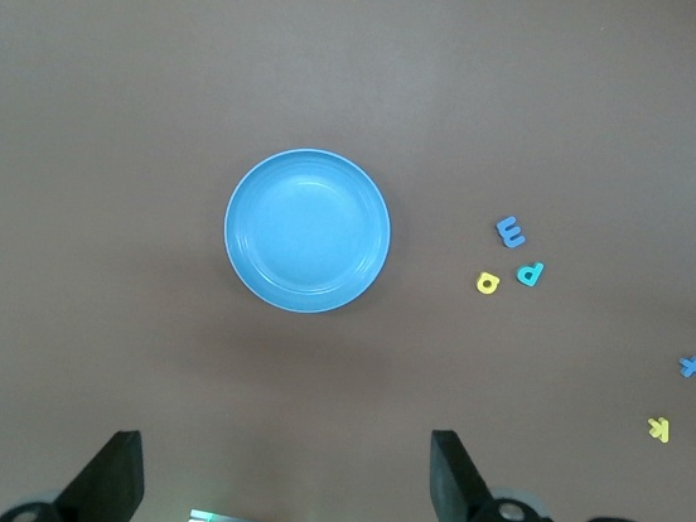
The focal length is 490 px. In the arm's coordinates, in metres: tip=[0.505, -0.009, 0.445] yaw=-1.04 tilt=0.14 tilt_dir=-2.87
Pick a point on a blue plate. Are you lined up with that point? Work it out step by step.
Blue plate: at (308, 225)
Where the gripper would land: (323, 225)
Error right in the picture ≈ -0.019 m
Error up in the picture ≈ 0.001 m
Picture right, in the arm's axes = (cos(yaw), sin(yaw)) = (cos(-1.04), sin(-1.04)) = (0.506, -0.862)
Picture up, in the arm's axes = (-sin(yaw), cos(yaw)) = (0.862, 0.506)
Move = error right × picture right + error up × picture up = -0.019 × (0.506, -0.862) + 0.001 × (0.862, 0.506) = (-0.009, 0.017) m
New position = tip + move = (0.505, -0.009) + (-0.009, 0.017) = (0.496, 0.008) m
Distance to move = √((-0.009)² + 0.017²) = 0.019 m
Lined up (within 0.02 m)? 0.019 < 0.02, so yes
